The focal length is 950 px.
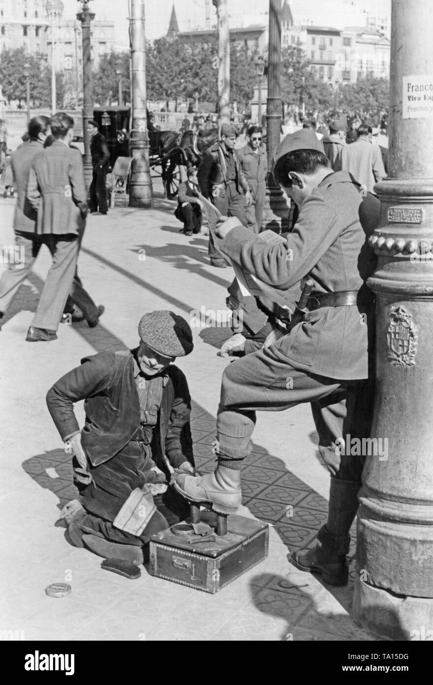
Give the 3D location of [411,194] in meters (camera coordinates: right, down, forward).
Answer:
(0.71, -0.54, 3.47)

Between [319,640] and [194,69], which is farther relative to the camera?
[194,69]

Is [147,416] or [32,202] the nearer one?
[147,416]

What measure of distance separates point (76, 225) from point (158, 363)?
445 centimetres

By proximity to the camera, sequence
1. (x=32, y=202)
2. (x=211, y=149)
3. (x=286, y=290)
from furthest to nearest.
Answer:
(x=211, y=149) > (x=32, y=202) > (x=286, y=290)

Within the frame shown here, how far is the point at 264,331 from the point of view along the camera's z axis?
8031 mm

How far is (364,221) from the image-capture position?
12.6 ft

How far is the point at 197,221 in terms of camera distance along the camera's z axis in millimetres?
15836

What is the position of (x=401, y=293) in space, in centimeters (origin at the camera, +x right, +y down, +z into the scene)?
(68, -18, 350)

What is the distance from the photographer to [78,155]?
852 centimetres

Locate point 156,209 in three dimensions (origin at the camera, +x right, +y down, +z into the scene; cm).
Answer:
(-124, -273, 1952)

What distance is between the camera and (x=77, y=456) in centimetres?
438

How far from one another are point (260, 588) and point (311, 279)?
1.33m

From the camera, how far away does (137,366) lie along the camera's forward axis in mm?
4441

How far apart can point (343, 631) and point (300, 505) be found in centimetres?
125

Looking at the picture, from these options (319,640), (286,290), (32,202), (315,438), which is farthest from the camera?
(32,202)

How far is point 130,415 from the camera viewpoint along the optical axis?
4.39 m

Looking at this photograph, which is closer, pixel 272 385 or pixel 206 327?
pixel 272 385

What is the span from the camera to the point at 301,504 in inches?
193

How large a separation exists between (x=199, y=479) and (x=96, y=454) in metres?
0.56

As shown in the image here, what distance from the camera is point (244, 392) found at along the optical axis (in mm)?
3854

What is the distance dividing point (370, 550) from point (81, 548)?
142cm

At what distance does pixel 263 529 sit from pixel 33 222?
16.8ft
